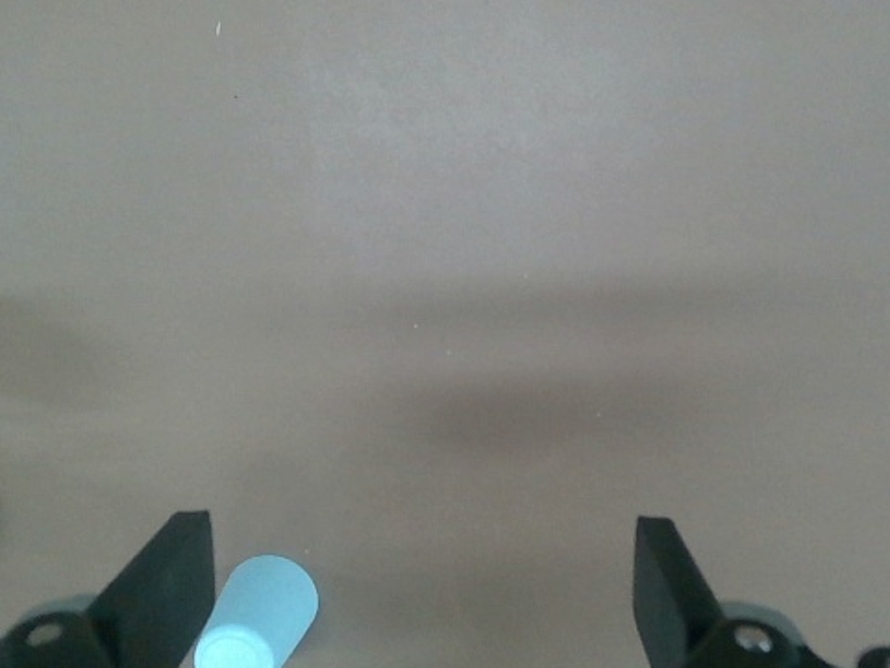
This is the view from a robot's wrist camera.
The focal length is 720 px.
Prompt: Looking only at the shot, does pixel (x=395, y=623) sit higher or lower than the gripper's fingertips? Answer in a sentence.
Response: In the shot, pixel (x=395, y=623) appears lower than the gripper's fingertips.

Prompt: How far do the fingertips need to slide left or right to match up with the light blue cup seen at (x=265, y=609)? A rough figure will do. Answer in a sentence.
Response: With respect to the gripper tips, the lateral displacement of the light blue cup seen at (x=265, y=609) is 0.14 meters to the left.

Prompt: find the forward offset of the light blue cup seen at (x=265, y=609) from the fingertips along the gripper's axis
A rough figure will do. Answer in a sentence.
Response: The gripper's remaining advance to be level with the light blue cup seen at (x=265, y=609) is 0.33 meters.

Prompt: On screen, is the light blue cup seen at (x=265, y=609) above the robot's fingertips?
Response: No.

